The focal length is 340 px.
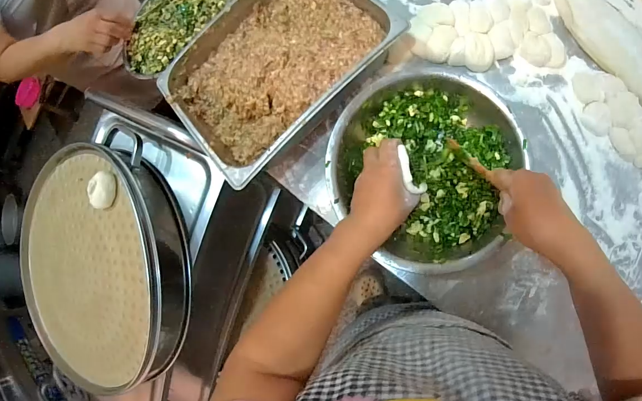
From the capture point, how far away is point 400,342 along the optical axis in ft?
1.12

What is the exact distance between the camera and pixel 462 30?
0.46 m

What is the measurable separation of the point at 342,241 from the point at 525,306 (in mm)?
308

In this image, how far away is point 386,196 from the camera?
1.249ft

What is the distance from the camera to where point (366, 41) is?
1.472 ft

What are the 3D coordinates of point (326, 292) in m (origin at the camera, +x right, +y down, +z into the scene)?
(0.004, 0.089, 0.326)

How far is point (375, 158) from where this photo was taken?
417 mm

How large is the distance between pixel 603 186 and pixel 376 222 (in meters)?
0.39

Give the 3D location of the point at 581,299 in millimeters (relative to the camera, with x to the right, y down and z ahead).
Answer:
(239, 93, 241)

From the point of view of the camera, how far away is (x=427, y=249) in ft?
1.43

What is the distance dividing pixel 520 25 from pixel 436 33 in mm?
149

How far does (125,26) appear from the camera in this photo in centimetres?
50.7

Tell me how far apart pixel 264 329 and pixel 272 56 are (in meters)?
0.38

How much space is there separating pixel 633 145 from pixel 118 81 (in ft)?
3.87

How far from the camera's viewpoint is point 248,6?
0.50 m

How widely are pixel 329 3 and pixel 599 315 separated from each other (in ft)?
1.82

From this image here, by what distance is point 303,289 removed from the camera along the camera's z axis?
12.91 inches

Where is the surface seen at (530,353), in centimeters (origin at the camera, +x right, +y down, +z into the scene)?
(30.9, 23.5, 40.9)
